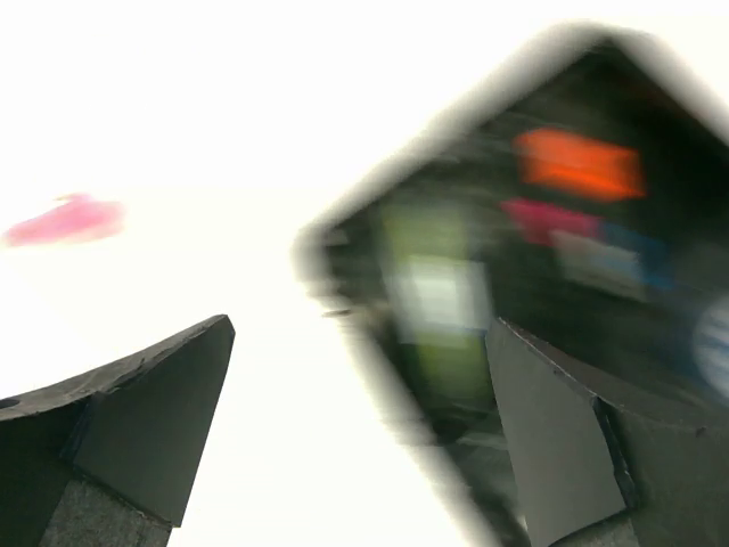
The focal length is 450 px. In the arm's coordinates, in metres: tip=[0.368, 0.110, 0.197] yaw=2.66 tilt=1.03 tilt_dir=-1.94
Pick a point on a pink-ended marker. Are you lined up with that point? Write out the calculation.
Pink-ended marker: pixel (82, 219)
Where the gripper would land, going straight down: (412, 334)
Offset right in the picture ≈ -0.281 m
Offset up in the picture ≈ 0.096 m
Picture right, in the arm's axes = (cos(yaw), sin(yaw)) = (cos(2.66), sin(2.66)) = (-0.886, 0.463)
Picture up, in the arm's axes = (-sin(yaw), cos(yaw)) = (-0.463, -0.886)
Move = offset right × picture right + offset up × picture up = -0.281 × (-0.886, 0.463) + 0.096 × (-0.463, -0.886) = (0.205, -0.215) m
Goal = tip + move = (0.368, 0.110) + (0.205, -0.215) = (0.573, -0.105) m
Distance to move = √(0.205² + (-0.215)²) = 0.297 m
Lined up (within 0.02 m)? 0.297 ≥ 0.02, so no
